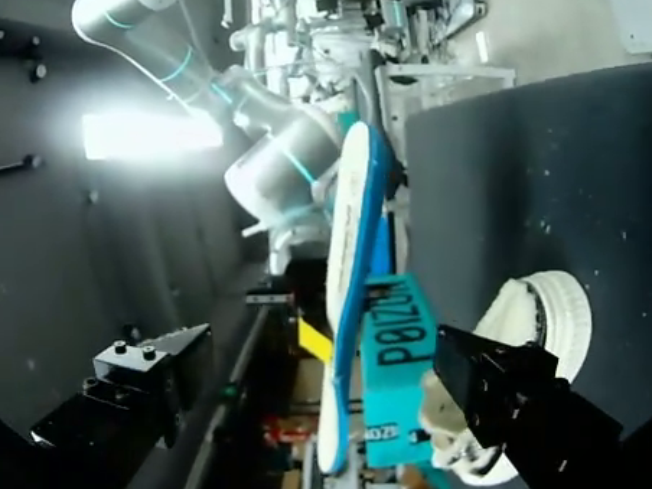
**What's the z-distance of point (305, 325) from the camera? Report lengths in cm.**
21.5 centimeters

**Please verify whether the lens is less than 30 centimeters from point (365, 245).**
Yes

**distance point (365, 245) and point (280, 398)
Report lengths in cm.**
445.4 centimeters

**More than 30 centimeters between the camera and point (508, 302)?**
No

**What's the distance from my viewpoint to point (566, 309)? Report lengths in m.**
0.149 meters

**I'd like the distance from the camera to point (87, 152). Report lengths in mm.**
1428 millimeters

